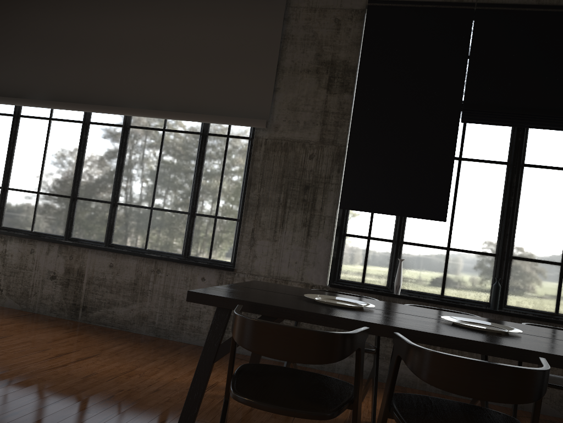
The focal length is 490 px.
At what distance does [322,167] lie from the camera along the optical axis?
19.0ft

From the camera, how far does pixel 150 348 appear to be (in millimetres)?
5515

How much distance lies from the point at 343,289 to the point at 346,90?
7.73 feet

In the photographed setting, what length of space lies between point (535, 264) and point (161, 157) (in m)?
4.65

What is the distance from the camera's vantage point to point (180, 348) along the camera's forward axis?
5.69 metres

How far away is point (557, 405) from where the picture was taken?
5108 millimetres

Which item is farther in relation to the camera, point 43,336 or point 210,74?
point 210,74

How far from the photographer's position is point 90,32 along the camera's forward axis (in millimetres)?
6550

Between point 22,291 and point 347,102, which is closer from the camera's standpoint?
point 347,102

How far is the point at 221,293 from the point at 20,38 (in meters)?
5.74

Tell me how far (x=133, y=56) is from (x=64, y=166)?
177 cm

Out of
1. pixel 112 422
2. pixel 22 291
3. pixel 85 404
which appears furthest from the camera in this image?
pixel 22 291

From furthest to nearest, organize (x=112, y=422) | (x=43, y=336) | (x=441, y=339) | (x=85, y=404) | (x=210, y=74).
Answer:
(x=210, y=74) > (x=43, y=336) > (x=85, y=404) > (x=112, y=422) > (x=441, y=339)

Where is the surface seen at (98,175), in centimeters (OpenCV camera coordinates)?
(-245, -69, 654)

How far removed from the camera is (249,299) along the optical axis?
308 centimetres

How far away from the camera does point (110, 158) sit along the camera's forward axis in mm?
6520

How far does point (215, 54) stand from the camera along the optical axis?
242 inches

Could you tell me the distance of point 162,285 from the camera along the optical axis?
6136mm

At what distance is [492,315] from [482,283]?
37 cm

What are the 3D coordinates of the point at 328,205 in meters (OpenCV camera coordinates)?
(0.56, -0.26, 5.76)

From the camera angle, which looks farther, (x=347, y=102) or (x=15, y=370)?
(x=347, y=102)

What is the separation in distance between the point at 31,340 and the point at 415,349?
4344 millimetres

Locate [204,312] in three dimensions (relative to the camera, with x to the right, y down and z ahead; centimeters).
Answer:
(-95, 105, 600)
